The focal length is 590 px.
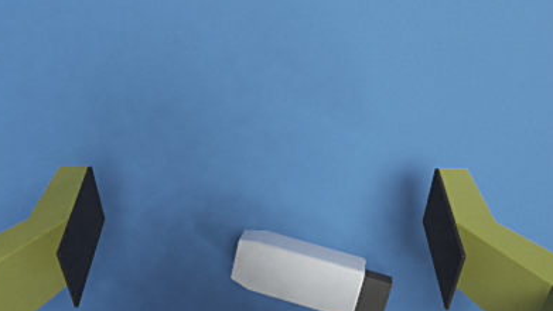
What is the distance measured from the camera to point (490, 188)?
0.17 meters

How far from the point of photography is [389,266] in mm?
177

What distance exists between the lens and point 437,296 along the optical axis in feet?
0.58

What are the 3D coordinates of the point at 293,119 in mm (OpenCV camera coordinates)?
(5, -11, 169)

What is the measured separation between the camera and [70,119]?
18.2 cm

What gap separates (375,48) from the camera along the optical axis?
159 millimetres

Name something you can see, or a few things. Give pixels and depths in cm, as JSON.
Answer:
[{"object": "plug", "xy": [310, 276], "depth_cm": 17.2}, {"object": "bin", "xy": [279, 84], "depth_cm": 16.7}]

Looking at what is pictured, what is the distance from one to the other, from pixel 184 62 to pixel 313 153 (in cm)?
4.6

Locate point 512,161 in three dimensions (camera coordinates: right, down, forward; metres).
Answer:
(0.065, 0.002, 0.162)

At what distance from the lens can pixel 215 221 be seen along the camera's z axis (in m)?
0.18

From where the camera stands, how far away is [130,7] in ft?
0.55

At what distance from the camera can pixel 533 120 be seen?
0.16 m
